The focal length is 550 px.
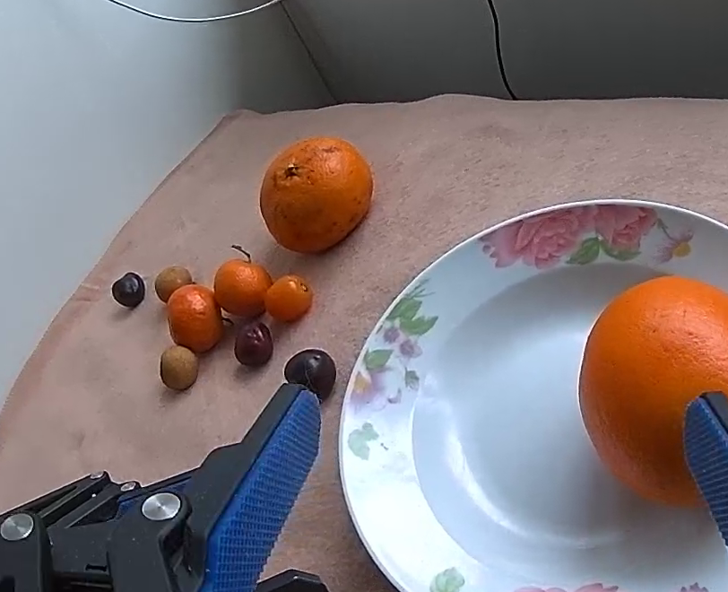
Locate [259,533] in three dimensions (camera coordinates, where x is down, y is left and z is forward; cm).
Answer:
(4.1, 2.0, 9.0)

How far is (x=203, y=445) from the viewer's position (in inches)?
11.30

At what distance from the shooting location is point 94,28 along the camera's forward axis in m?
0.431

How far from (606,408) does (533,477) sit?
61 millimetres

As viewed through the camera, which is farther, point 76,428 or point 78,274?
point 78,274

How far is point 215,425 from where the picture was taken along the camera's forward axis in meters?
0.292

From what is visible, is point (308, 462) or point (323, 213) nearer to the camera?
point (308, 462)

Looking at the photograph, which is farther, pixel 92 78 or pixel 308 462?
pixel 92 78

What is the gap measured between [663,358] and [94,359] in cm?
40.4

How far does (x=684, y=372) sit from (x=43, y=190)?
49.8cm

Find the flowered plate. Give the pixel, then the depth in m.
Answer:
(404, 342), 0.232 m

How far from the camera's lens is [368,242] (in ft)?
1.070

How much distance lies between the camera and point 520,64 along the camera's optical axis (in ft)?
1.535

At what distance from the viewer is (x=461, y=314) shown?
235 millimetres

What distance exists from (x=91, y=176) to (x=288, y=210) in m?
0.270

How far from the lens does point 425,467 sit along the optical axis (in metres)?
0.203

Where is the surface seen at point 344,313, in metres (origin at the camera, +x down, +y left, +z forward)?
(0.009, 0.011, 0.300)

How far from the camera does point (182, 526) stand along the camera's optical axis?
79mm
